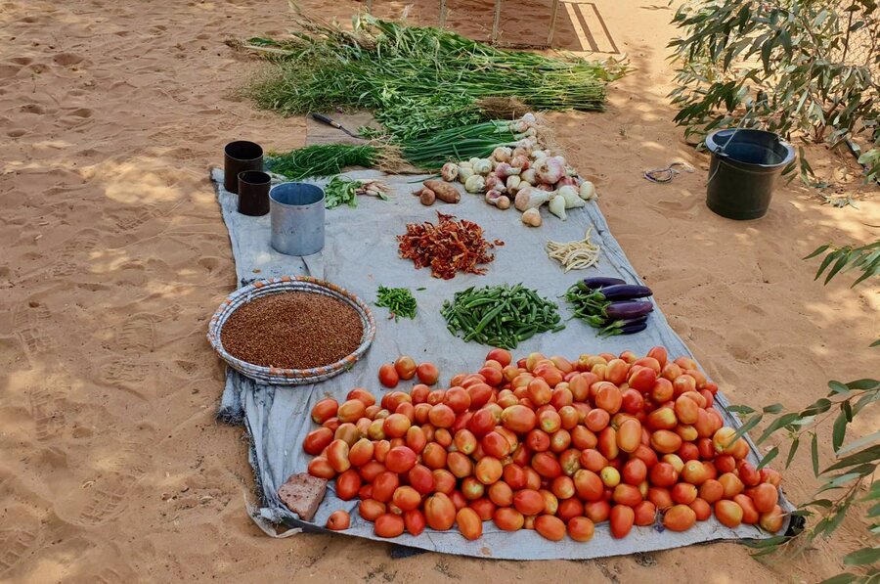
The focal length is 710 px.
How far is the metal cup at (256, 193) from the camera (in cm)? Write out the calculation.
Opposite edges: (254, 170), (254, 216)
Actual span ≈ 29.7 cm
Span in the image = 216 - 170 = 46 px
Depth = focal length × actual span / span in the image = 710 × 29.7 / 46 = 458.4 cm
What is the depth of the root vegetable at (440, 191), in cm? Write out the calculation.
Opposite edges: (425, 181), (460, 200)
Actual span ≈ 28.0 cm
Span in the image = √((460 - 425)² + (200 - 181)²) = 40 px
Depth = focal length × actual span / span in the image = 710 × 28.0 / 40 = 497.0 cm
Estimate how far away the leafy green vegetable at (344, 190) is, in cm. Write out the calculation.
Opposite edges: (324, 185), (360, 185)
Actual span ≈ 24.8 cm
Span in the image = 360 - 324 = 36 px
Depth = focal length × actual span / span in the image = 710 × 24.8 / 36 = 489.1 cm
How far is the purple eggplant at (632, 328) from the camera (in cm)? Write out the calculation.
Opposite edges: (621, 331), (647, 324)
Actual span ≈ 14.8 cm
Span in the image = √((647 - 621)² + (331 - 324)²) = 27 px
Depth = focal length × actual span / span in the image = 710 × 14.8 / 27 = 389.2 cm
